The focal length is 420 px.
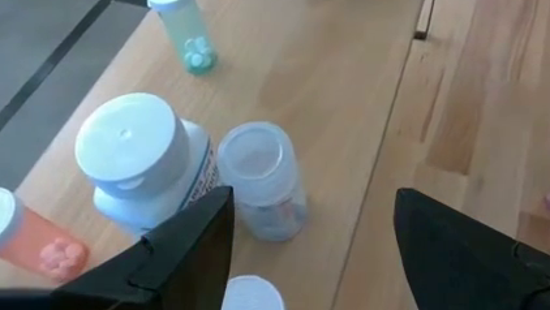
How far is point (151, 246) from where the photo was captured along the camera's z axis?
2.88 inches

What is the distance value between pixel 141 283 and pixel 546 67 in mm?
473

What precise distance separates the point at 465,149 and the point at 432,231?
33.2cm

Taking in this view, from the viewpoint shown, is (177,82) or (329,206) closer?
(329,206)

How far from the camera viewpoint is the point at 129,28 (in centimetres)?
180.2

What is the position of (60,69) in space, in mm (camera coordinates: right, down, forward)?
(-886, -354, 1741)

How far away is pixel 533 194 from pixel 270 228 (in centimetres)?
26.9

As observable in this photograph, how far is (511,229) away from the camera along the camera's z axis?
0.34 m

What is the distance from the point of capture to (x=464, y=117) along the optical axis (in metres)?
0.40

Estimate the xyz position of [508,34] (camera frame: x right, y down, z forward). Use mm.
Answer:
(253, -131, 443)

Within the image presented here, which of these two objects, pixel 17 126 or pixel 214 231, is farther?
pixel 17 126

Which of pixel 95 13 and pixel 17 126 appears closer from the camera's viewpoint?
pixel 17 126

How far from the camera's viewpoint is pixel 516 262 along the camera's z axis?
6.7 centimetres

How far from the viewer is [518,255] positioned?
0.07m

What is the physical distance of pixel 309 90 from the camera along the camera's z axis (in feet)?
0.85

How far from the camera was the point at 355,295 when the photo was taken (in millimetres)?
336

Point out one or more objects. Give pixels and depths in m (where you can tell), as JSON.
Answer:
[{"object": "white-lidded jar", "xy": [137, 158], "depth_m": 0.152}, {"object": "clear jar", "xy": [260, 179]}]

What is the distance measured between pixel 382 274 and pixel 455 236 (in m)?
0.28
